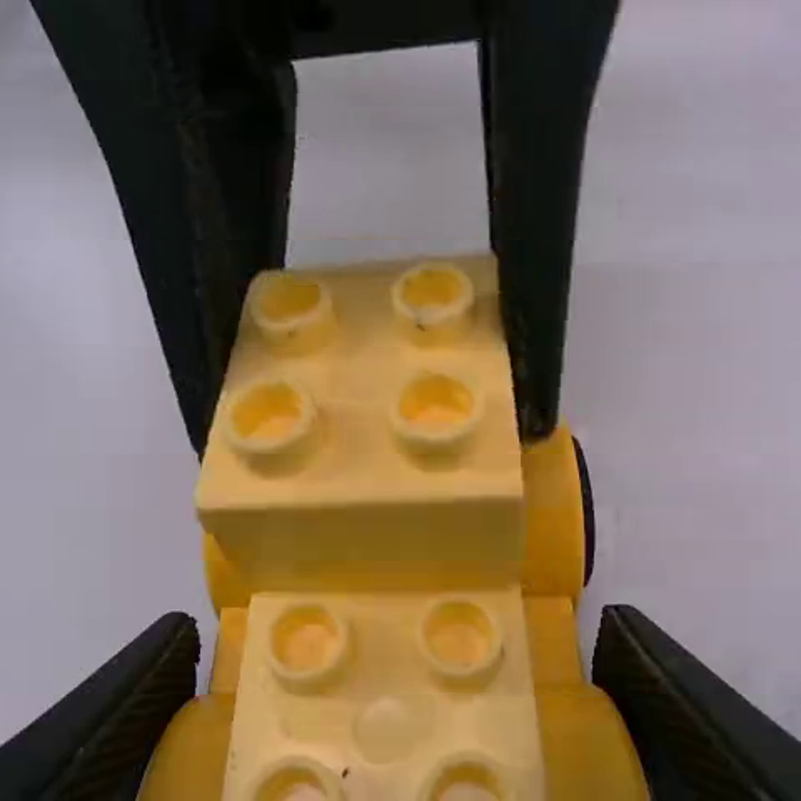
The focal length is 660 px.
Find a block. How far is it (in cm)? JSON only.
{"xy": [379, 696], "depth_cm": 6.8}
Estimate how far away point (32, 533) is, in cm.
13.4
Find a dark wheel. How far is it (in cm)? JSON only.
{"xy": [584, 476], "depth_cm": 10.6}
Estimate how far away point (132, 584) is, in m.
0.12
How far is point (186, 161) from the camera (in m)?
0.07
